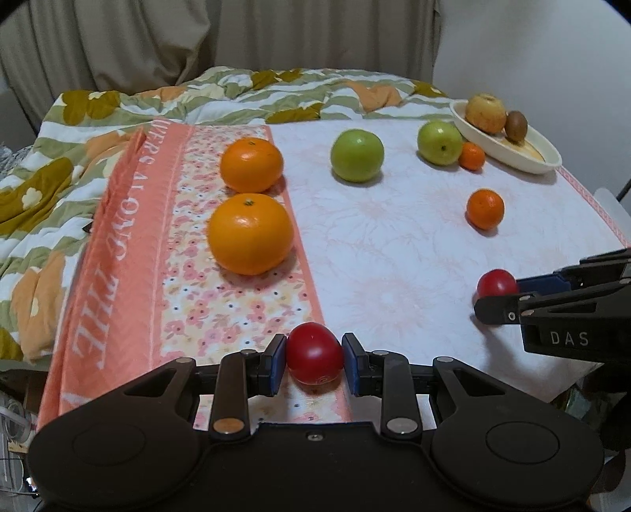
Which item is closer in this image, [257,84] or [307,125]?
[307,125]

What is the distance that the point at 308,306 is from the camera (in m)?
0.193

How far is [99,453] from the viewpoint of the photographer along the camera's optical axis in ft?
0.134

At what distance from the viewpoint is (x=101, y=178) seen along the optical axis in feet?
1.811

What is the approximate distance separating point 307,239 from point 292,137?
6.89 inches

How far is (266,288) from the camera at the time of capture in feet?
0.656

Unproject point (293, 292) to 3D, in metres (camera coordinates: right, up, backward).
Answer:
(-0.015, -0.012, -0.199)

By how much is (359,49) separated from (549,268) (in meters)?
1.498

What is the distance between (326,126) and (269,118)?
0.462 metres

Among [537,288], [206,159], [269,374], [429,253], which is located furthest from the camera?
[206,159]

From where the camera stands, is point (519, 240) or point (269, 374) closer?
point (269, 374)

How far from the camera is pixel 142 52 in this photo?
2.716 feet

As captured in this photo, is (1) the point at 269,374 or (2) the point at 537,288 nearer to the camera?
(1) the point at 269,374

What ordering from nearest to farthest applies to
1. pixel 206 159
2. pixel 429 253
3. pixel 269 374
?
pixel 269 374
pixel 429 253
pixel 206 159

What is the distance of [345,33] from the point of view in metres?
1.083

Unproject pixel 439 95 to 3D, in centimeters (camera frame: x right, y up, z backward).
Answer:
(51.0, 74.1, -97.5)

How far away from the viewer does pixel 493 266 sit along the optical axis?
0.715 feet

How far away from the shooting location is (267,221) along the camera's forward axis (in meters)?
0.181

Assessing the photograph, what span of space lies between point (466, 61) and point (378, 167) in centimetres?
125.6

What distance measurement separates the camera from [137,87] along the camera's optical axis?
944mm

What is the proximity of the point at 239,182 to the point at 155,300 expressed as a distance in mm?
120

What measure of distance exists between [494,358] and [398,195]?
0.172 m

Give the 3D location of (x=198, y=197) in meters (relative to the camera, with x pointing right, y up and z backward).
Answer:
(-0.112, 0.074, -0.260)
